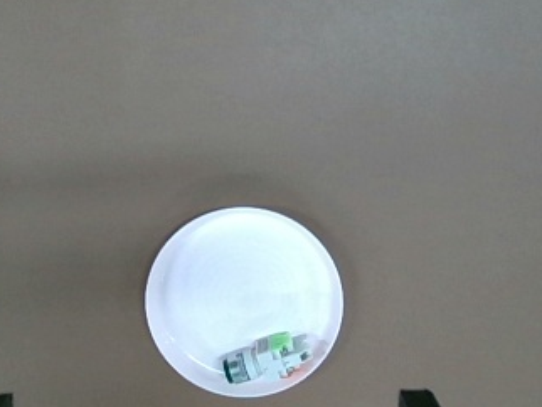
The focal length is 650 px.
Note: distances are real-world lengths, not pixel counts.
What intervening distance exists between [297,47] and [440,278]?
0.26 metres

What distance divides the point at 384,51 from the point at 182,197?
23.0 cm

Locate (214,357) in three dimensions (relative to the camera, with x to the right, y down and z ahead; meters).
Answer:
(-0.055, 0.147, 0.633)

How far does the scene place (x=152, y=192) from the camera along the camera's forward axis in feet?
2.01

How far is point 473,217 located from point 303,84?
203mm

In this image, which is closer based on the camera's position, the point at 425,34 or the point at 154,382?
the point at 425,34

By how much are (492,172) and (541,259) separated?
9.8 centimetres

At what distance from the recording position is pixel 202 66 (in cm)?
59.1

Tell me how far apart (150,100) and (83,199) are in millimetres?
115

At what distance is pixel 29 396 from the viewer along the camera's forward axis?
650 millimetres

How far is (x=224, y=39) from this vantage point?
58.6 cm

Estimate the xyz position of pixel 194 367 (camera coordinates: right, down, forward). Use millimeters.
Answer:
(-74, 157, 631)

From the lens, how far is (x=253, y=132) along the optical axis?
0.60 m

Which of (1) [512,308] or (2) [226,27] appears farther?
(1) [512,308]

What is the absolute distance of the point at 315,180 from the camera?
61.1cm

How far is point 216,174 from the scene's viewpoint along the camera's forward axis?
0.61m

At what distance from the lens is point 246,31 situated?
58.5cm

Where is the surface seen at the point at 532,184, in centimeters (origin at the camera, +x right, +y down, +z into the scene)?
(24.3, -1.9, 61.3)

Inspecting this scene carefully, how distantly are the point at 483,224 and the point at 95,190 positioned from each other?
1.206 ft

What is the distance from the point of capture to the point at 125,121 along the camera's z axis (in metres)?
0.60
